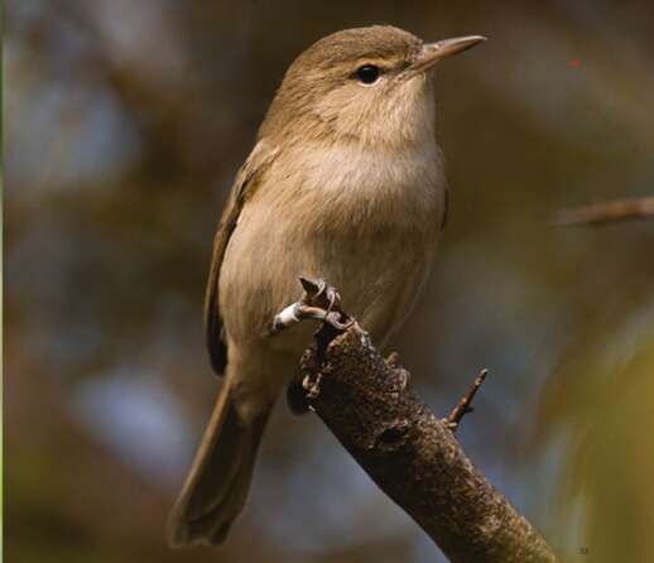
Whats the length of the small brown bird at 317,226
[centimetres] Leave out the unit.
12.3
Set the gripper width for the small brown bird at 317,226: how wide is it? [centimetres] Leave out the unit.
4.6
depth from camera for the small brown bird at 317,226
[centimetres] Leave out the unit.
37.9
